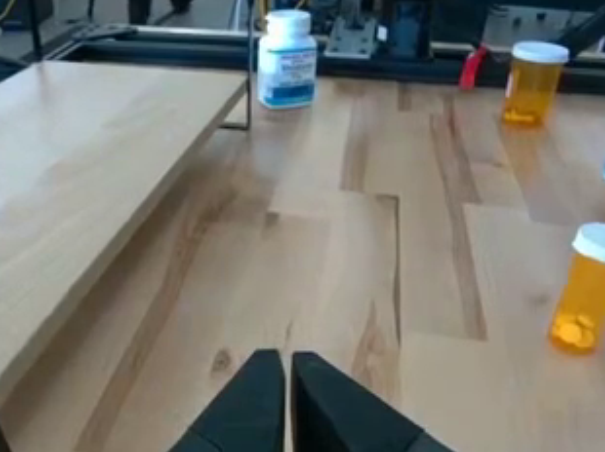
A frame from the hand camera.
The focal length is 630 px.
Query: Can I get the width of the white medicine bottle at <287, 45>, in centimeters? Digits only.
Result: 5.9
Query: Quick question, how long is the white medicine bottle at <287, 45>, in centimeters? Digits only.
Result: 9.9
